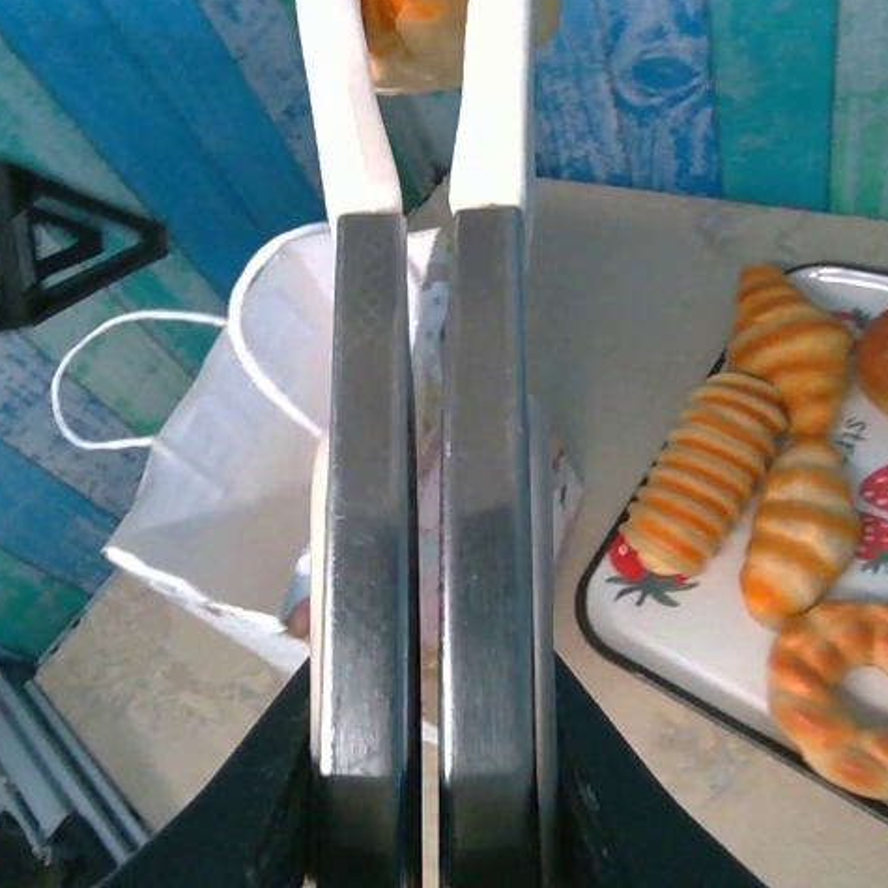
Which side of the frame should the arm head for if it wants to touch the ridged croissant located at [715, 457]: right or left?
right

Is a rightward sweep from the image centre the one that risks meeting the ridged croissant?
yes

